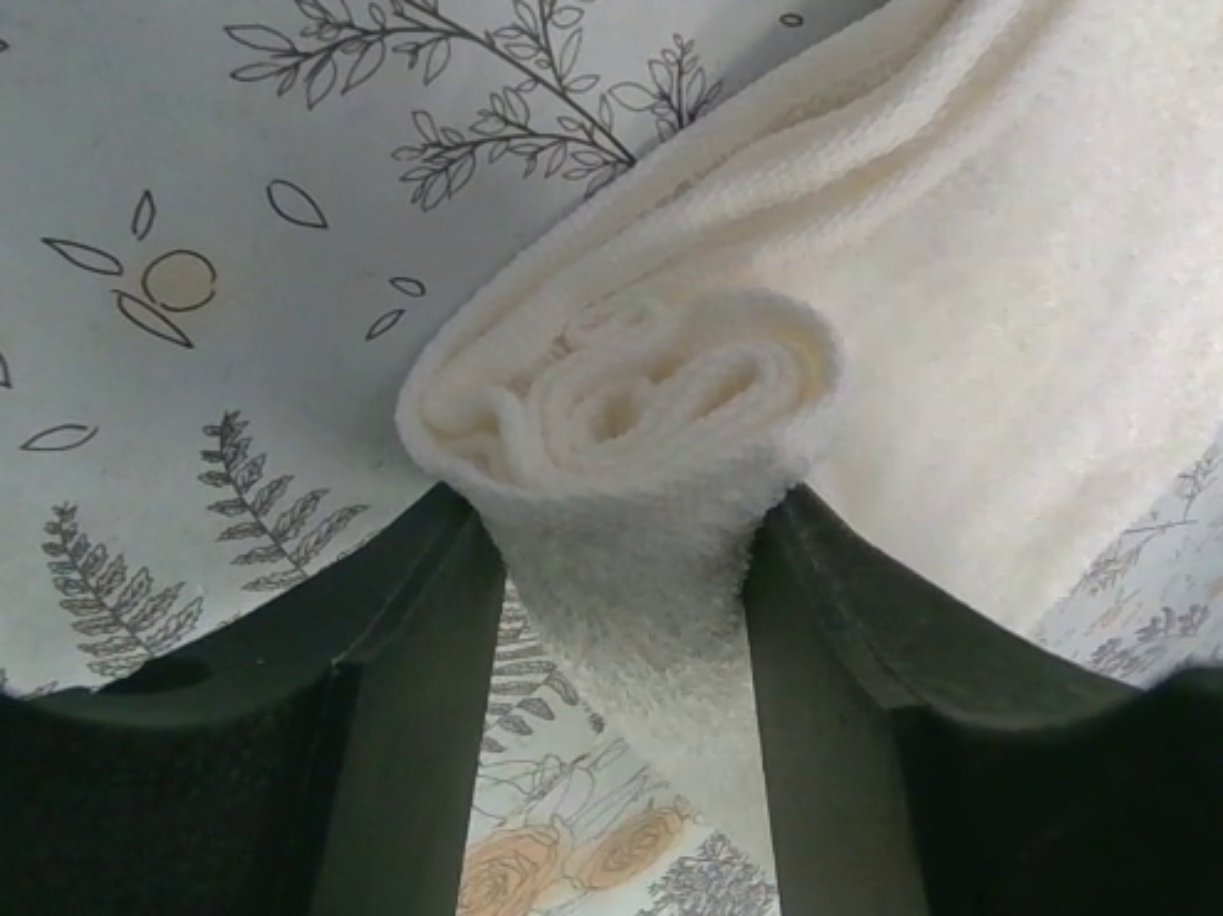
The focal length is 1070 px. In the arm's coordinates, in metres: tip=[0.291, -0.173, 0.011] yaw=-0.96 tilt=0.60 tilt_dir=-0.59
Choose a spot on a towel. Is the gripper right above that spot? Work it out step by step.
Towel: pixel (1045, 221)
Spot straight below the gripper: (620, 472)
Error right in the picture: about 0.080 m
Error up in the picture: about 0.016 m
Picture right, in the arm's axes = (cos(yaw), sin(yaw)) = (cos(-0.96), sin(-0.96)) = (0.574, -0.819)
Picture up, in the arm's axes = (-sin(yaw), cos(yaw)) = (0.819, 0.574)
Move = error right * picture right + error up * picture up = 0.080 * (0.574, -0.819) + 0.016 * (0.819, 0.574) = (0.059, -0.056) m
Target = tip + move = (0.291, -0.173) + (0.059, -0.056) = (0.350, -0.229) m
Length of the move = sqrt(0.059^2 + (-0.056)^2) = 0.081 m
Lined up (within 0.02 m)? 0.081 >= 0.02, so no
